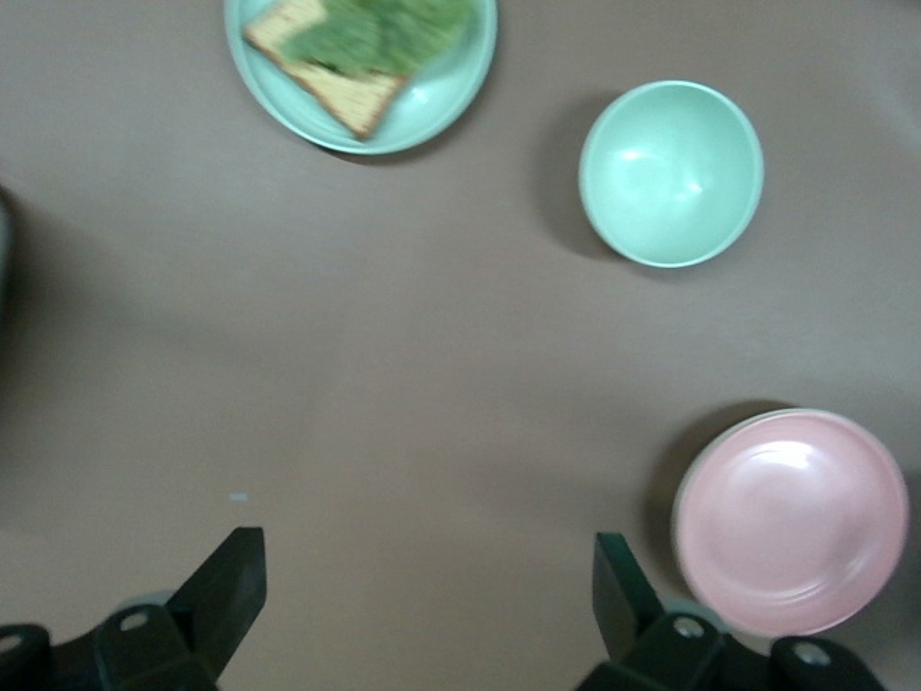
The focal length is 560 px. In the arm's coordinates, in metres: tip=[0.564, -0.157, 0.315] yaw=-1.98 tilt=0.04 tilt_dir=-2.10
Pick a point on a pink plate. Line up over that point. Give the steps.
Pink plate: at (787, 521)
Spot straight below the gripper: (439, 391)
Offset right in the image: about 0.299 m
Offset up in the image: about -0.119 m
Image right, in the arm's axes = (cos(yaw), sin(yaw)) = (cos(-1.98), sin(-1.98)) = (-0.398, -0.917)
Image up, in the arm's axes = (-sin(yaw), cos(yaw)) = (0.917, -0.398)
Move = offset right * image right + offset up * image up = 0.299 * (-0.398, -0.917) + (-0.119) * (0.917, -0.398) = (-0.228, -0.227) m
New position = tip + move = (0.564, -0.157) + (-0.228, -0.227) = (0.336, -0.384) m
Length of the move = sqrt((-0.228)^2 + (-0.227)^2) = 0.322 m
Lined up before moving (within 0.02 m)? 0.322 >= 0.02, so no
